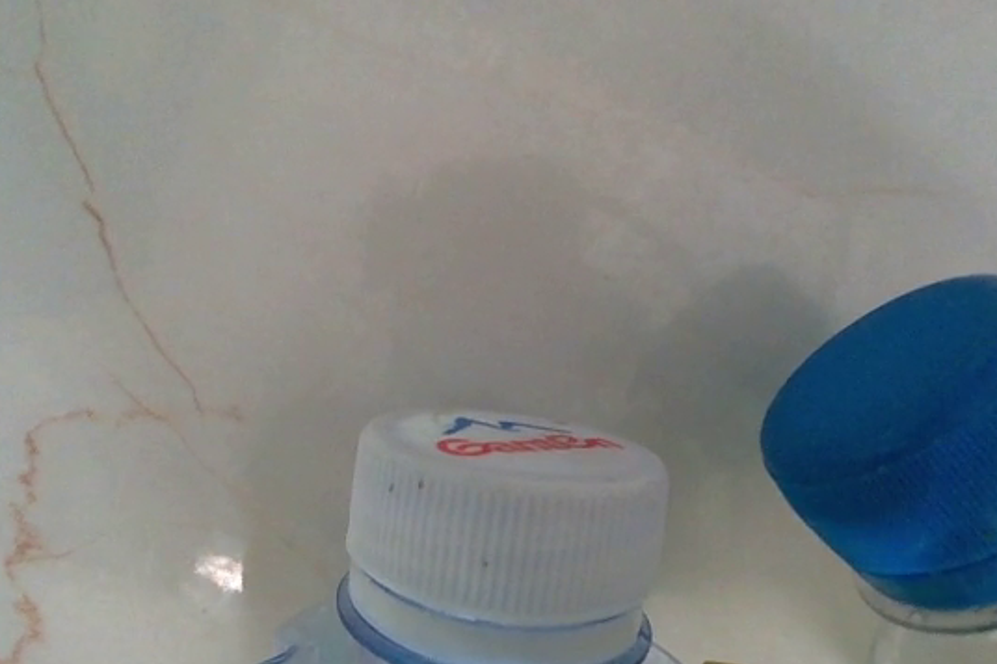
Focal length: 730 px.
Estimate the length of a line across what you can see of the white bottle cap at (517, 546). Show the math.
Physical span: about 3.3 cm
Opposite edges: (350, 528), (657, 562)
Apparent span = sqrt((657 - 350)^2 + (562 - 528)^2) = 309 px
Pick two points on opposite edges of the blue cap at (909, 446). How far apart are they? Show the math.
Physical span: about 3.2 cm
Opposite edges: (909, 292), (909, 609)
Apparent span = 609 - 292 = 317 px
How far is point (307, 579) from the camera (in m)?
0.108
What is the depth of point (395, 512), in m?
0.073
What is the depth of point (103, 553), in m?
0.107
